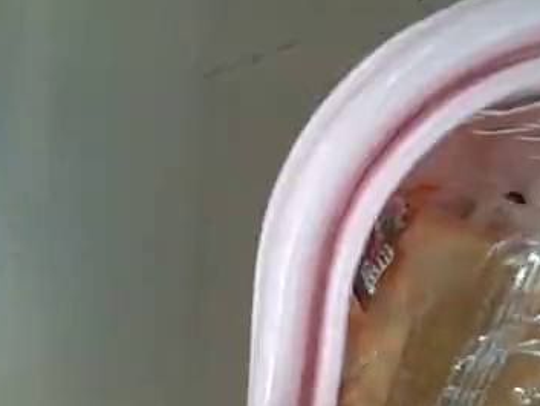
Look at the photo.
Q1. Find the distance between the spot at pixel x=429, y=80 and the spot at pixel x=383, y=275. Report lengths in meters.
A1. They're about 0.13 metres apart.

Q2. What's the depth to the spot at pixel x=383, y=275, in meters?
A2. Around 0.21 metres.

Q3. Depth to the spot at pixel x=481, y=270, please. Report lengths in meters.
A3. It's about 0.20 metres away.

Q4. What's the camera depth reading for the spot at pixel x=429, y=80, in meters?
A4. Around 0.09 metres.

